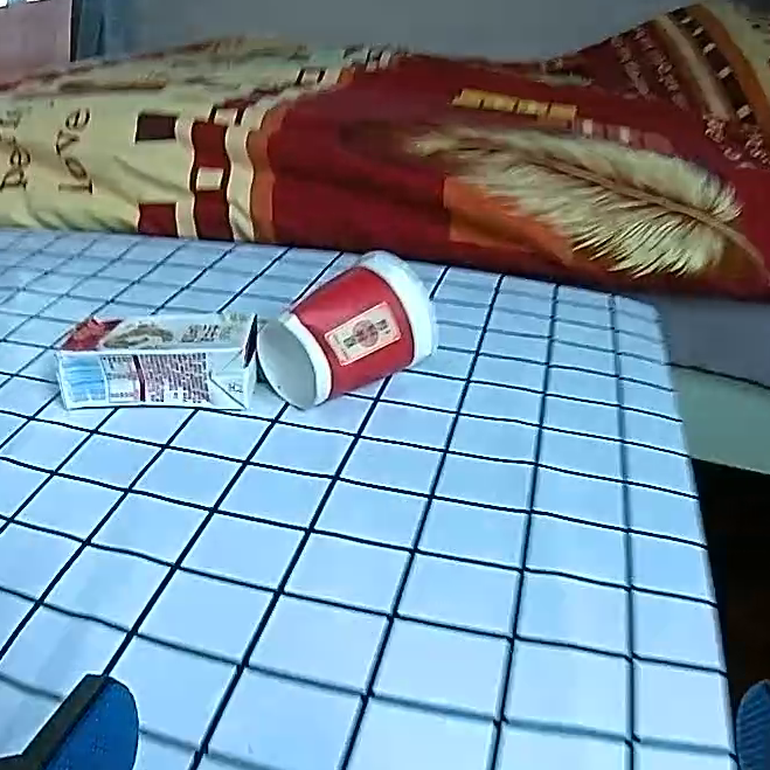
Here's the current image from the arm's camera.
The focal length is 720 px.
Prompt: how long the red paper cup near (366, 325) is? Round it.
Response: Approx. 10 centimeters.

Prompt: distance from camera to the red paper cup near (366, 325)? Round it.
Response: Approx. 37 centimeters.

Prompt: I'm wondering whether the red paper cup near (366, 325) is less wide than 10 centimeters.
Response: Yes.

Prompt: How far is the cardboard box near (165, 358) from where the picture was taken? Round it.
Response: Approx. 35 centimeters.

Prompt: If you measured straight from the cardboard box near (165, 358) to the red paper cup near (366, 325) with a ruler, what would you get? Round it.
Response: Approx. 11 centimeters.

